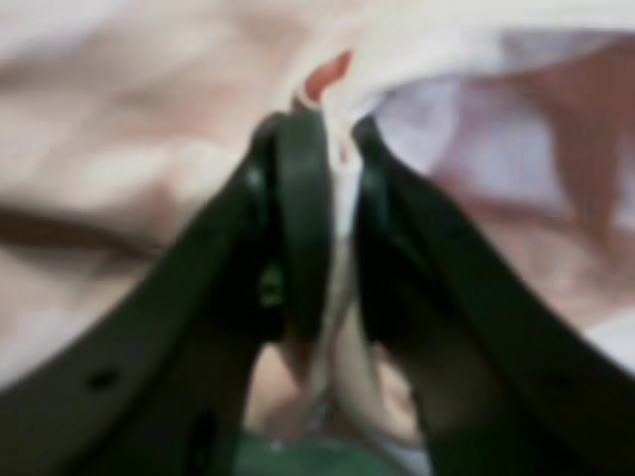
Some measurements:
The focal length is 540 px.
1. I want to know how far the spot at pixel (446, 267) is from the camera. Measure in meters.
around 0.074 m
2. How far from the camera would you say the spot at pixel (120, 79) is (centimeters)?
around 14.7 cm
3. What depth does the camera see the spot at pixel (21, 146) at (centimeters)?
around 14.3 cm
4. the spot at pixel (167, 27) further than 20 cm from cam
no
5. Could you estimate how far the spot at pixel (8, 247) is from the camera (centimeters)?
around 14.9 cm
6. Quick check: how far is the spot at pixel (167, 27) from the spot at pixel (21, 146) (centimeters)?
around 5.0 cm
